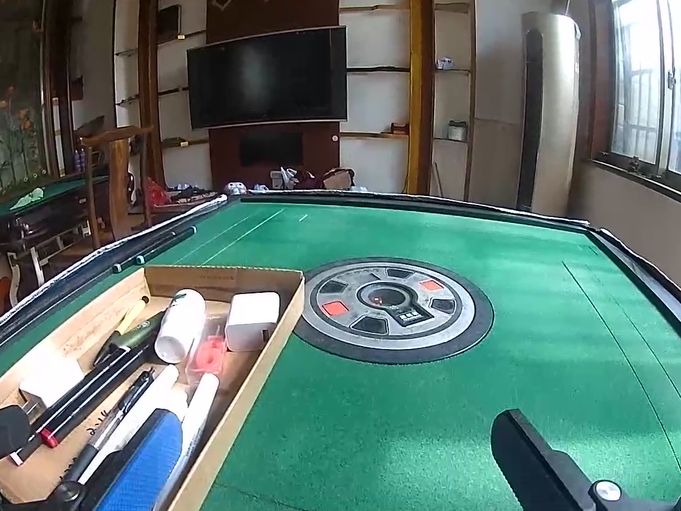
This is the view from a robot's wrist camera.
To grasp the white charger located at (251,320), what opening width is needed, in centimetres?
4.4
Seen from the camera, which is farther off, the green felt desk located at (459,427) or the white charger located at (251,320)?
white charger
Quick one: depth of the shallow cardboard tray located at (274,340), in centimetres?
27.8
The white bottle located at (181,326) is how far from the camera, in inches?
11.5
